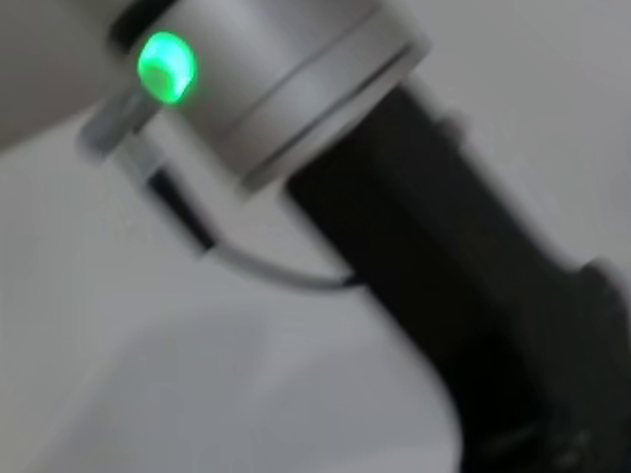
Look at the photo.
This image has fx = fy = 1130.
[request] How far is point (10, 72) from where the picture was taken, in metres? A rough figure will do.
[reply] 1.19 m
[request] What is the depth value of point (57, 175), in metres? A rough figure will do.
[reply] 0.73 m
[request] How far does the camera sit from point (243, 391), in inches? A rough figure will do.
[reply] 20 in
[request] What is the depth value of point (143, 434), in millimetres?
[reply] 516 mm
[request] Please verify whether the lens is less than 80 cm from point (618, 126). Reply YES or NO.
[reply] YES
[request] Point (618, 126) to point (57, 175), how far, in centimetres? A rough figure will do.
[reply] 35 cm
